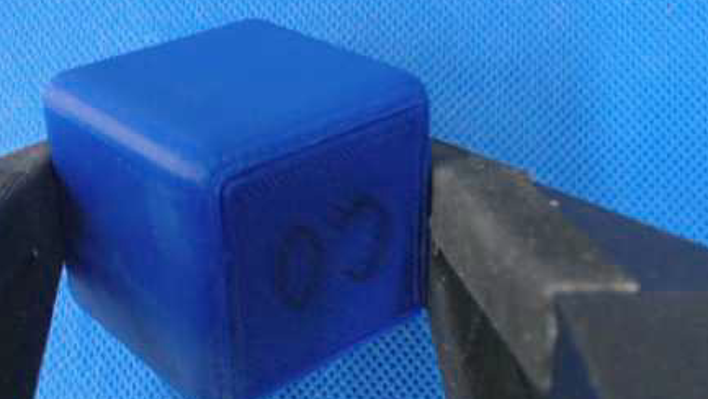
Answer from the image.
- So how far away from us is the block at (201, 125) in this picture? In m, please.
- Estimated at 0.126 metres.
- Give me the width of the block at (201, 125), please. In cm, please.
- Maybe 4.7 centimetres.
